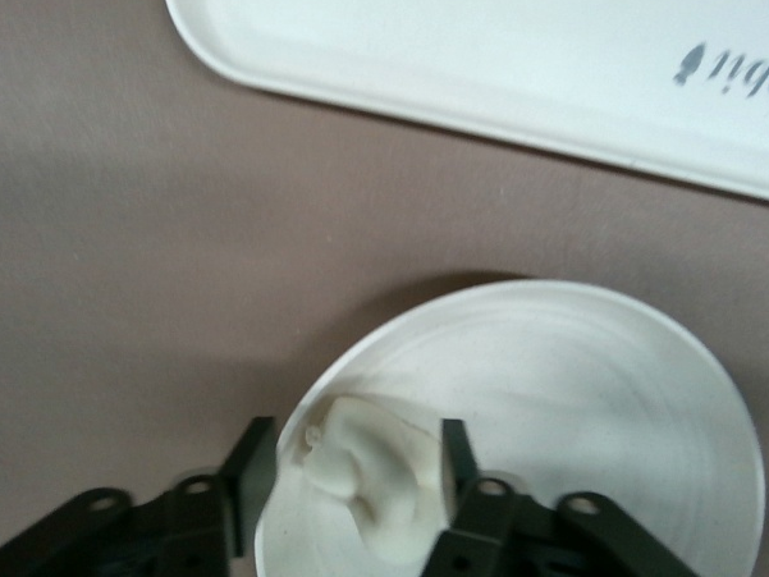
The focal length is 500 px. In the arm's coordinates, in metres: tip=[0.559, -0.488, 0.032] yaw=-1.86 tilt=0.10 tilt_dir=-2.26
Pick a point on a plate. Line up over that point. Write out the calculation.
Plate: at (578, 388)
Going straight down, the gripper lands at: (356, 454)
Gap right in the image ≈ 0.084 m
Gap up in the image ≈ 0.016 m
Image right, in the arm's axes = (cos(yaw), sin(yaw)) = (cos(-1.86), sin(-1.86)) = (-0.285, -0.958)
Image up, in the arm's axes = (-sin(yaw), cos(yaw)) = (0.958, -0.285)
Move = gap right × image right + gap up × image up = 0.084 × (-0.285, -0.958) + 0.016 × (0.958, -0.285) = (-0.009, -0.085) m
New position = tip + move = (0.559, -0.488) + (-0.009, -0.085) = (0.550, -0.573) m
Distance to move = √((-0.009)² + (-0.085)²) = 0.085 m
Lined up before the move (within 0.02 m)? 0.085 ≥ 0.02, so no
